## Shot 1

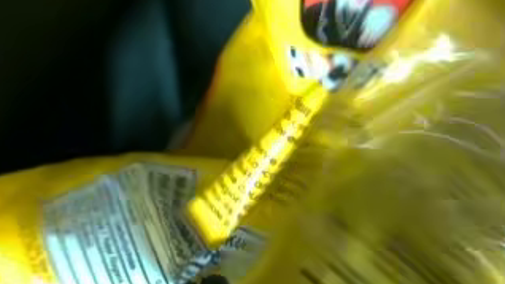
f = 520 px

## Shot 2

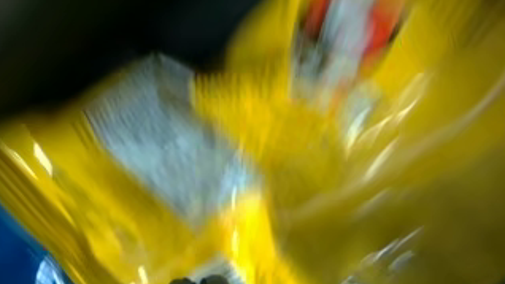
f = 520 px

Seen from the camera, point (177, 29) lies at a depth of 5.8 inches.
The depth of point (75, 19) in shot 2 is 5.9 inches.
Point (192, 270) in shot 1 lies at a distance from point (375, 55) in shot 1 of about 2.2 inches.
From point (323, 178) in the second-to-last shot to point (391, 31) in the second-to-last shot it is 1.3 inches.
